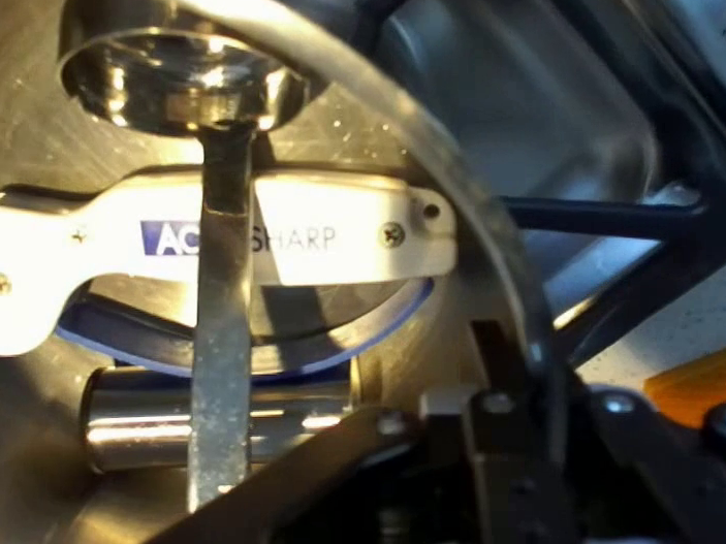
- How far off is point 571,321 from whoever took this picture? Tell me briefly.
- Approximately 288 millimetres.
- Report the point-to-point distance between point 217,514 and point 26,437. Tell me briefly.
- Close to 159 millimetres.
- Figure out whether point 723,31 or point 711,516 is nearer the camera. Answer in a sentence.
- The nearer one is point 711,516.
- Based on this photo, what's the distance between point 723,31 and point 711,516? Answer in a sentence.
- It comes to 194 millimetres.
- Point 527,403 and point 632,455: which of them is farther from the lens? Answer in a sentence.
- That's point 527,403.
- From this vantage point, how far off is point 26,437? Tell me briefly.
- 231 millimetres from the camera.
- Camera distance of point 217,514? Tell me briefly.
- Somewhere near 98 millimetres.
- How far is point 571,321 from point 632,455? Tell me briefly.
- Looks like 187 millimetres.
